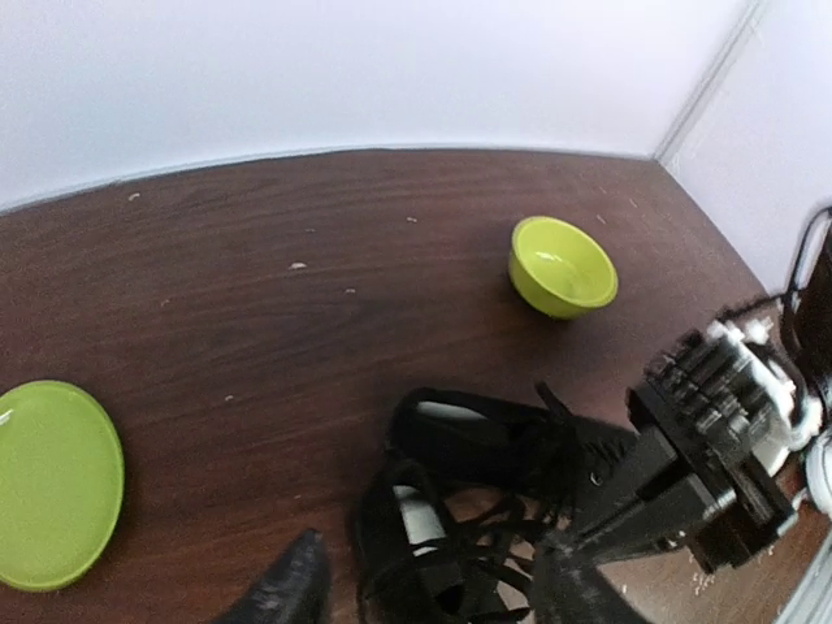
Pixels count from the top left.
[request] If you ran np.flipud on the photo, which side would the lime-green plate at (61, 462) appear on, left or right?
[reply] left
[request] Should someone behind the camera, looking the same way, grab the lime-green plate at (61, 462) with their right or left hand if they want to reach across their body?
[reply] right
